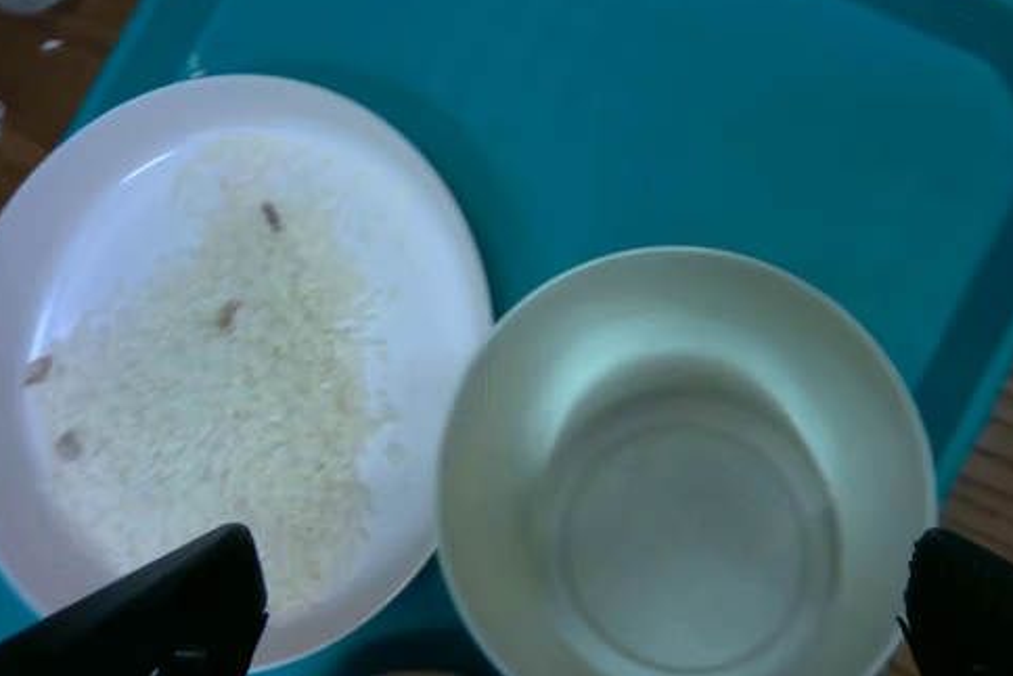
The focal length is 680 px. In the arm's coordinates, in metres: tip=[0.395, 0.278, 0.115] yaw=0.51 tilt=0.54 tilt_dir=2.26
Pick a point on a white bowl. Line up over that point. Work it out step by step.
White bowl: at (687, 503)
Spot straight below the gripper: (623, 467)
Offset right in the image ≈ 0.019 m
Offset up in the image ≈ -0.009 m
Image right, in the arm's axes = (cos(yaw), sin(yaw)) = (cos(0.51), sin(0.51)) = (0.873, 0.488)
Image up, in the arm's axes = (-sin(yaw), cos(yaw)) = (-0.488, 0.873)
Move = offset right · image right + offset up · image up = 0.019 · (0.873, 0.488) + (-0.009) · (-0.488, 0.873) = (0.021, 0.001) m
New position = tip + move = (0.395, 0.278) + (0.021, 0.001) = (0.416, 0.279) m
Distance to move = √(0.021² + 0.001²) = 0.021 m
Lined up before the move (within 0.02 m)? 0.021 ≥ 0.02, so no
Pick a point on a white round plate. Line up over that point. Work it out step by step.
White round plate: at (88, 227)
Spot straight below the gripper: (623, 467)
Offset right in the image ≈ -0.188 m
Offset up in the image ≈ 0.079 m
Image right, in the arm's axes = (cos(yaw), sin(yaw)) = (cos(0.51), sin(0.51)) = (0.873, 0.488)
Image up, in the arm's axes = (-sin(yaw), cos(yaw)) = (-0.488, 0.873)
Move = offset right · image right + offset up · image up = -0.188 · (0.873, 0.488) + 0.079 · (-0.488, 0.873) = (-0.203, -0.023) m
New position = tip + move = (0.395, 0.278) + (-0.203, -0.023) = (0.192, 0.255) m
Distance to move = √((-0.203)² + (-0.023)²) = 0.204 m
Lined up before the move (within 0.02 m)? 0.204 ≥ 0.02, so no
